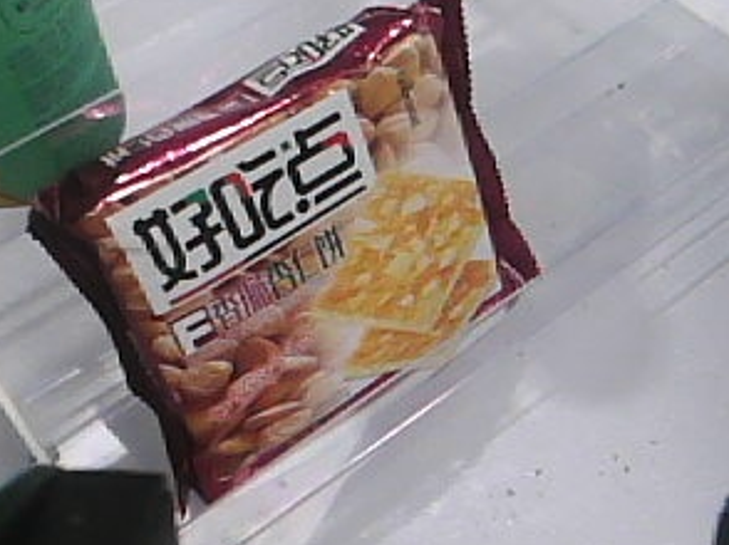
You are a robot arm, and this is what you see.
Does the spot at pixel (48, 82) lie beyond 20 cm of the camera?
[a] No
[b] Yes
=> b
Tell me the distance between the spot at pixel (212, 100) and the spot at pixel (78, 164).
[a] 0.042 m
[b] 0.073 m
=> a
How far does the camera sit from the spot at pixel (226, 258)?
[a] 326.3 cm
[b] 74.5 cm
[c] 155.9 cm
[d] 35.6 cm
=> d
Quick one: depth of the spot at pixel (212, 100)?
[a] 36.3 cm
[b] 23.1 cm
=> a
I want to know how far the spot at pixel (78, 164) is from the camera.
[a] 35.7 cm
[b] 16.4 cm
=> a
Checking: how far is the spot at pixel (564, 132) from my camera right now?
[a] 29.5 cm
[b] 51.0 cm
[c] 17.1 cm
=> b
